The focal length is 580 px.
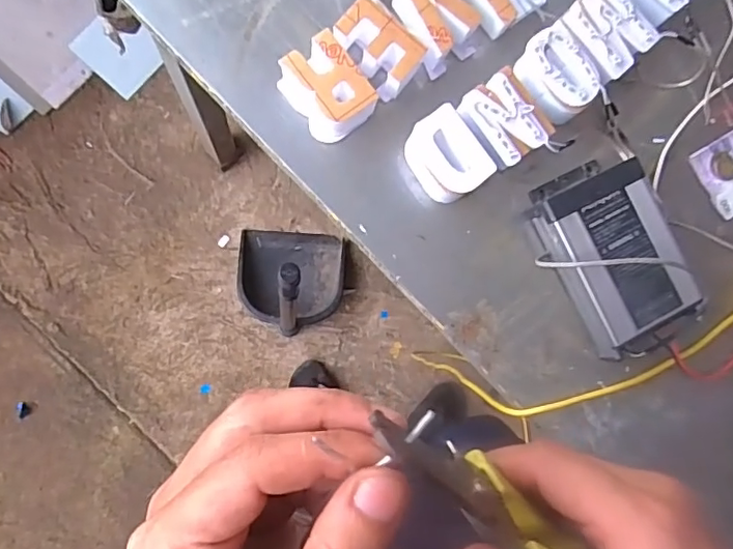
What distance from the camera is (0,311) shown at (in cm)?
128.2

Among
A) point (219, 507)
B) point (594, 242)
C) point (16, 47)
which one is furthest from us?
point (16, 47)

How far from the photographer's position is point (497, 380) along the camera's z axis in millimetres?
599

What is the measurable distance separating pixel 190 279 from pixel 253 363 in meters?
0.243

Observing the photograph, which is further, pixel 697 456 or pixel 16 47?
pixel 16 47

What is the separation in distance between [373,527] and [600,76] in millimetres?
577

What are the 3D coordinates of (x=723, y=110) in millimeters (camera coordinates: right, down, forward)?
(412, -188, 673)

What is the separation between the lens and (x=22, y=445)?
127.5 cm

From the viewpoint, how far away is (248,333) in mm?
1335

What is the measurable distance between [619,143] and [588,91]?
7.8 centimetres

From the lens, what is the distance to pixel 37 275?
130.2cm

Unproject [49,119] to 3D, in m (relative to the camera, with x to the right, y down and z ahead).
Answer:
(-0.725, -0.351, 1.344)

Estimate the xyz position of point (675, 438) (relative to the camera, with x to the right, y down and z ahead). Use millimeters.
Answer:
(334, 179, 617)

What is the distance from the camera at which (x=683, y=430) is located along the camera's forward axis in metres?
0.619

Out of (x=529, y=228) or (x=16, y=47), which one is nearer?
(x=529, y=228)

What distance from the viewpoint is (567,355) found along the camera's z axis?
615mm

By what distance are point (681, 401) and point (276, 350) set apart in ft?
2.950

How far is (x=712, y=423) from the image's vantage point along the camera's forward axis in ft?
2.053

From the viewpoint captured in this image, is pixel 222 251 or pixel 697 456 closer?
pixel 697 456

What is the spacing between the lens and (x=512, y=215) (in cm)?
63.6

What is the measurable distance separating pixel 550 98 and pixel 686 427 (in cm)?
38.1

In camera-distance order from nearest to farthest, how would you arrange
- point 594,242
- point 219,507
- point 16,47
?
point 219,507 → point 594,242 → point 16,47
